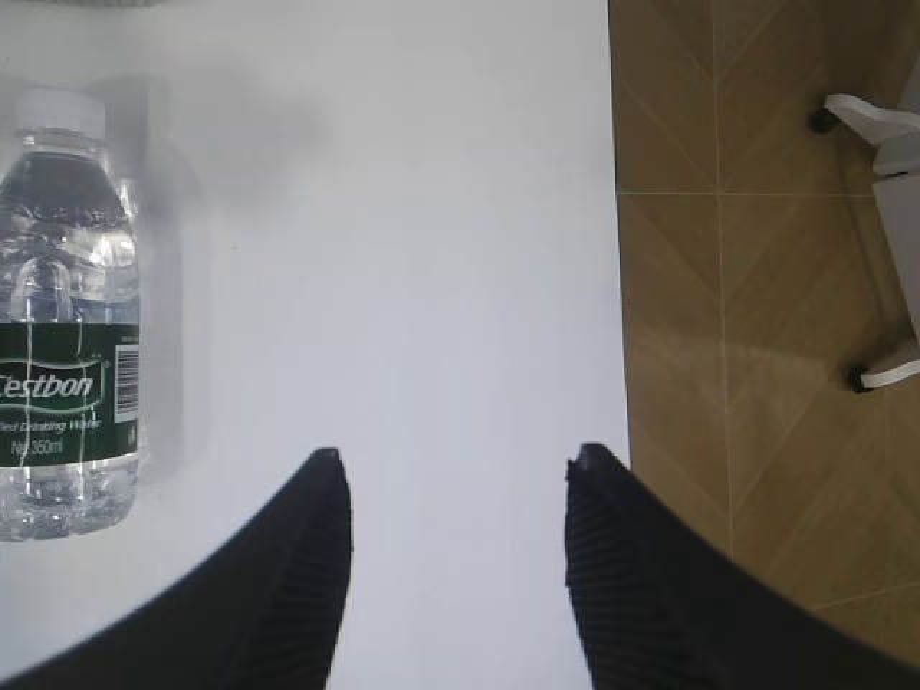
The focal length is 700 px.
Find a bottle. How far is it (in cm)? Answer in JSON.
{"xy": [68, 252], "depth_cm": 27.7}
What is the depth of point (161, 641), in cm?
6.6
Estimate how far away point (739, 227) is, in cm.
132.6
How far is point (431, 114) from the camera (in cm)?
38.2
